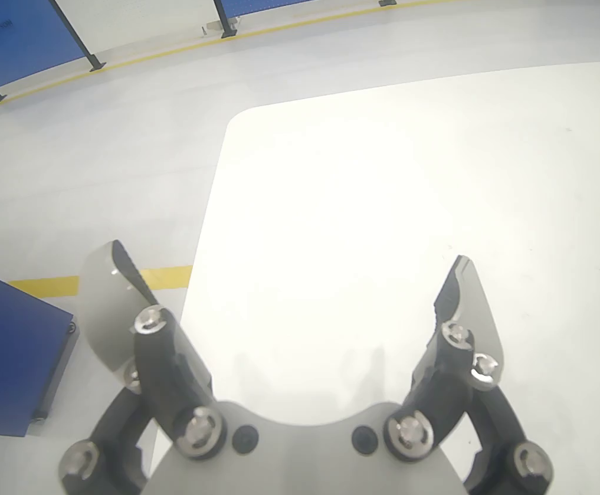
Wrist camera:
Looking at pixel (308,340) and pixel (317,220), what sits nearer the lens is pixel (308,340).
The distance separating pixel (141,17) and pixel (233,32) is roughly 904 mm.
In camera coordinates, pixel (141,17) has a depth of 2598 mm.
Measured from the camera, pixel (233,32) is 2626 mm away.
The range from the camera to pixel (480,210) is 320 mm.
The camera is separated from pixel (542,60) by 1573 mm.
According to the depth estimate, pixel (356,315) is 284 mm from the camera.
